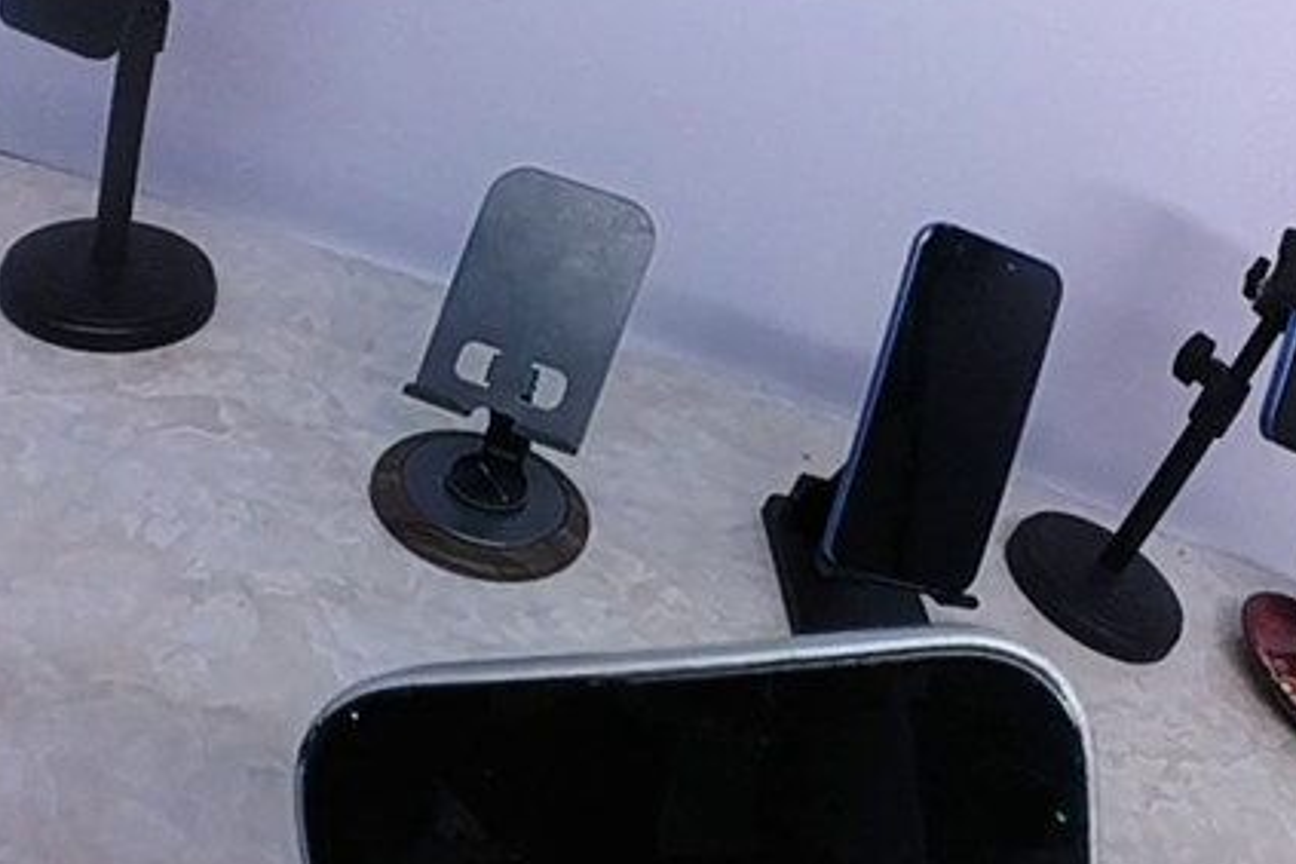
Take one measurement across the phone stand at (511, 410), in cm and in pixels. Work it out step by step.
Physical size: about 15.4 cm
Endpoints: (458, 570), (585, 189)
Size in pixels = sqrt((585 - 458)^2 + (570 - 189)^2) = 402 px
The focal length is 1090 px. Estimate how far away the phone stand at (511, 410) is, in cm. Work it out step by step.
Depth = focal length * physical size / size in pixels = 1090 * 15.4 / 402 = 41.8 cm
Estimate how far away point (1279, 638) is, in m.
0.598
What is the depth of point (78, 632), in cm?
31.4
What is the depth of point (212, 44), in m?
0.543
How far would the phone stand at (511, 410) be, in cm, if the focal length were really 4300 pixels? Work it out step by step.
Depth = focal length * physical size / size in pixels = 4300 * 15.4 / 402 = 164.7 cm
